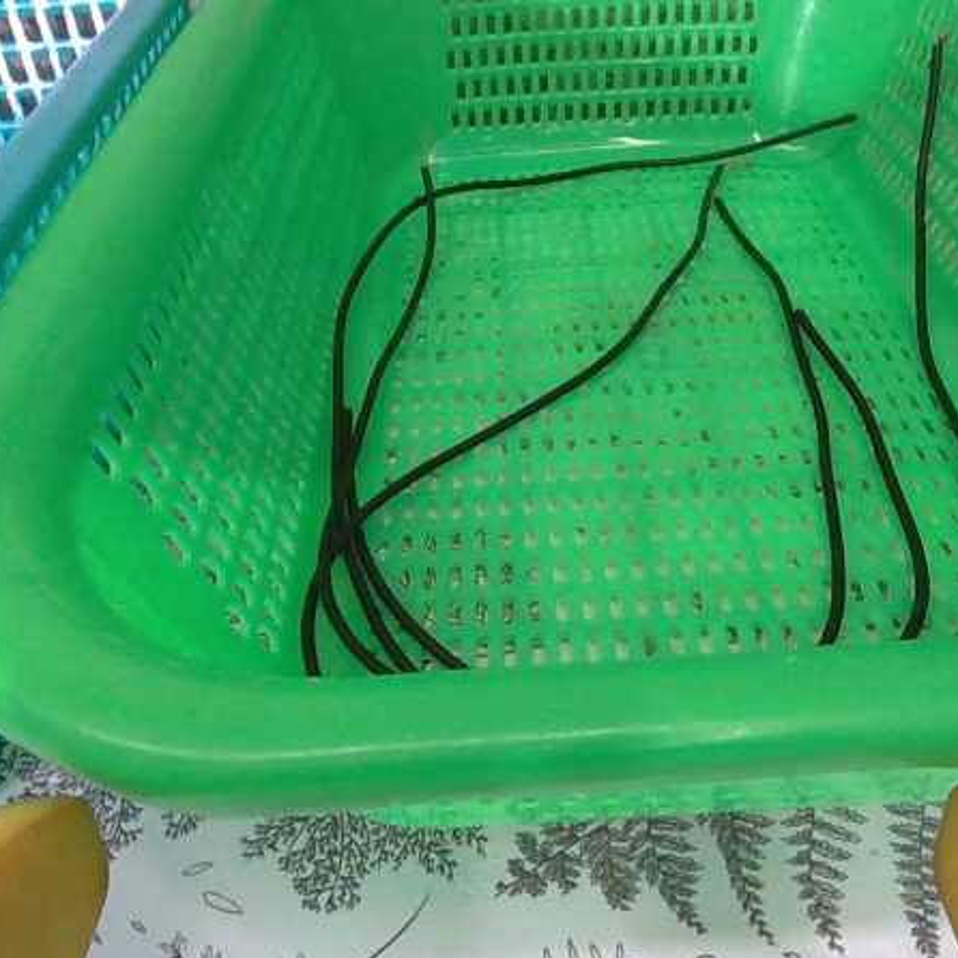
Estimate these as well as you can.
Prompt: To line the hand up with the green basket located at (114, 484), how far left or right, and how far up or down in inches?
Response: left: 2.7 / up: 0.6

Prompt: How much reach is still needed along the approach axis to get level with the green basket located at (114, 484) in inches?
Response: 2.5

